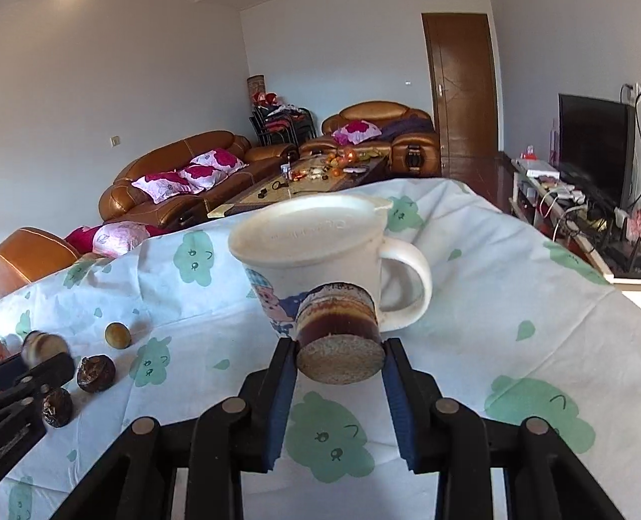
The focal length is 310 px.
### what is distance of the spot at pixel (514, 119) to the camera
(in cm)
287.1 centimetres

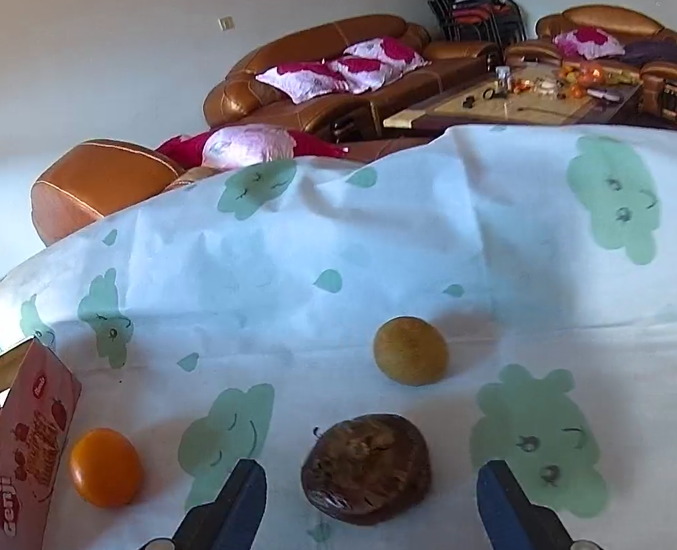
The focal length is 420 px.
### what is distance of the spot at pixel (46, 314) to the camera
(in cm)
24.9 centimetres

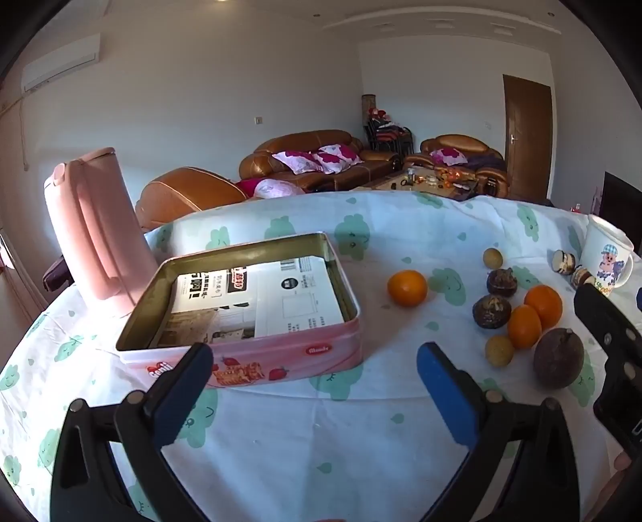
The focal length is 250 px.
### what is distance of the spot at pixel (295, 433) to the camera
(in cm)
13.6 centimetres

